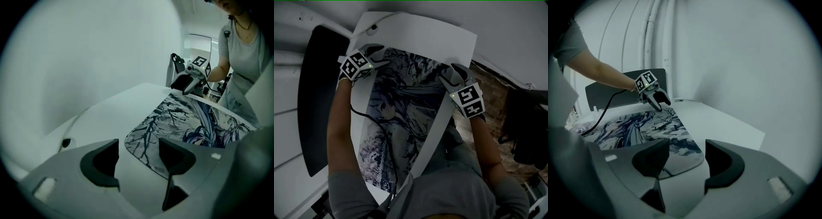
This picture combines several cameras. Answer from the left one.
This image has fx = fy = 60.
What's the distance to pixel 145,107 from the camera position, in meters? Approximately 0.217 meters.
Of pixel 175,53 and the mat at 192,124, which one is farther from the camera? Pixel 175,53.
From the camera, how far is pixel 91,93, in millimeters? Approximately 262 millimeters.
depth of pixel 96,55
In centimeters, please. Approximately 21.5 centimeters.
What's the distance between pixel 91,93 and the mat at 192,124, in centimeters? Approximately 39.9 centimeters.
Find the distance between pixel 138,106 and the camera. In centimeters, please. Approximately 22.5 centimeters.
